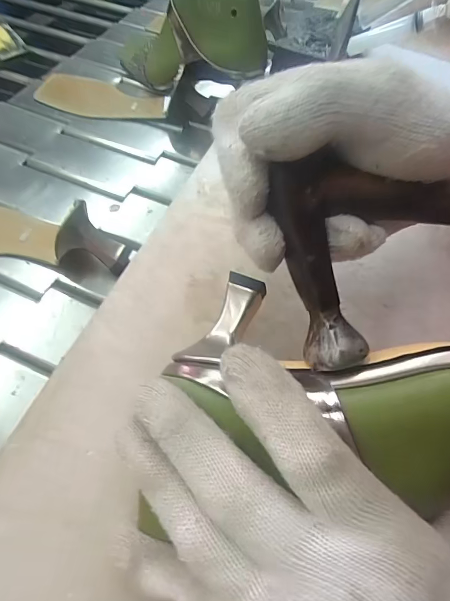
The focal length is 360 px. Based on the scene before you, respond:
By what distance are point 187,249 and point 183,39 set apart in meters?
0.272

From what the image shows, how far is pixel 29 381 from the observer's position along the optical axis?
0.262 meters

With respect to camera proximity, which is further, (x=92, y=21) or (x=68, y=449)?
(x=92, y=21)

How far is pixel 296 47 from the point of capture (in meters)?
0.363

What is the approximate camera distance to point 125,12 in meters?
0.572

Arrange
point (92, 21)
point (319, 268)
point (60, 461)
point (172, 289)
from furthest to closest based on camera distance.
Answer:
point (92, 21), point (172, 289), point (60, 461), point (319, 268)

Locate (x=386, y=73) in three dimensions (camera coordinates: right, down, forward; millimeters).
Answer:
(63, -88, 132)

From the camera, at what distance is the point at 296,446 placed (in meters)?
0.131

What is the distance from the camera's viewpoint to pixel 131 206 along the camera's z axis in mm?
352

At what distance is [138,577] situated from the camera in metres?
0.160

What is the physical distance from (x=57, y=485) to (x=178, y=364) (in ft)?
0.284

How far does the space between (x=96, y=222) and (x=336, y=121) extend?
0.885 ft

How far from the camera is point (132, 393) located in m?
0.213

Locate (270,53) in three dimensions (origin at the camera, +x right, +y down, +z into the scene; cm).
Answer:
(4.9, -26.6, 36.5)

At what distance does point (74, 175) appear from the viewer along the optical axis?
1.224ft

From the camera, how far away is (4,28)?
18.47 inches

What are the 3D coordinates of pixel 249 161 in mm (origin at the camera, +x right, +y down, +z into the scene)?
(10, -57, 142)

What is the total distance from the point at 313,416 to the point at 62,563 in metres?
0.138

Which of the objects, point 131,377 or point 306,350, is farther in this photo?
point 131,377

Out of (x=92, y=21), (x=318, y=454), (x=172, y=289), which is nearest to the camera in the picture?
(x=318, y=454)

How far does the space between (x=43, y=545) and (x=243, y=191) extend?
18.7 centimetres

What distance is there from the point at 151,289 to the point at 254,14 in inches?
11.87
